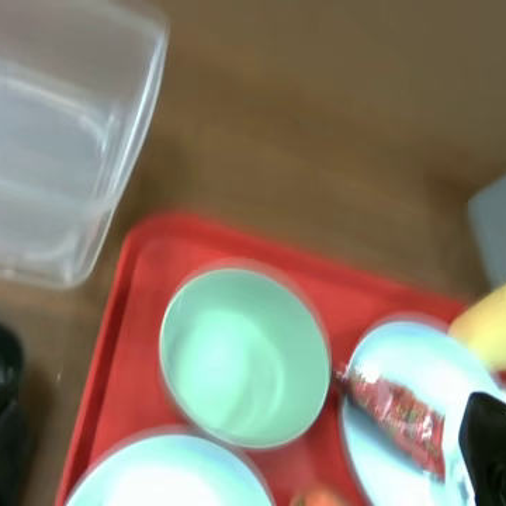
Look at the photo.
<question>If I add a logo on one half, which half keeps it off the part of the red tray near column 176, row 243, left or right?</question>
<answer>right</answer>
<question>Suppose the red tray near column 176, row 243 gets flicked horizontally so it crosses the whole picture before leaving. Does it go left or right?</question>
<answer>right</answer>
